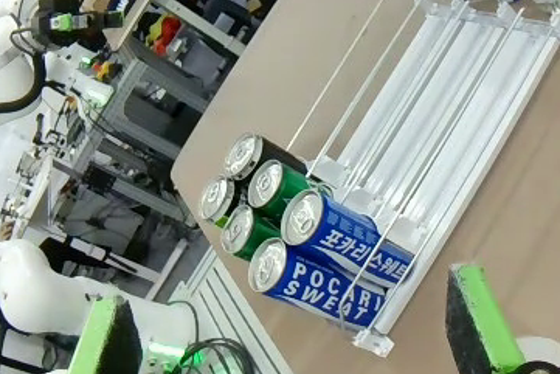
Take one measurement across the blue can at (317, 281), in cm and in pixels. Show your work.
Actual size ~ 4.4 cm
Opposite edges: (304, 309), (325, 265)
Size in pixels = sqrt((325 - 304)**2 + (309 - 265)**2) = 49 px
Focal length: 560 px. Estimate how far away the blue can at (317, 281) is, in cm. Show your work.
Depth = focal length * actual size / size in pixels = 560 * 4.4 / 49 = 50.3 cm
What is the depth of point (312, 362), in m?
0.59
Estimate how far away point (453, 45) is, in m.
0.66
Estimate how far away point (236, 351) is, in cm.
91.9
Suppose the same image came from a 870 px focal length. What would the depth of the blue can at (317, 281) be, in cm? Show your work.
Depth = focal length * actual size / size in pixels = 870 * 4.4 / 49 = 78.1 cm
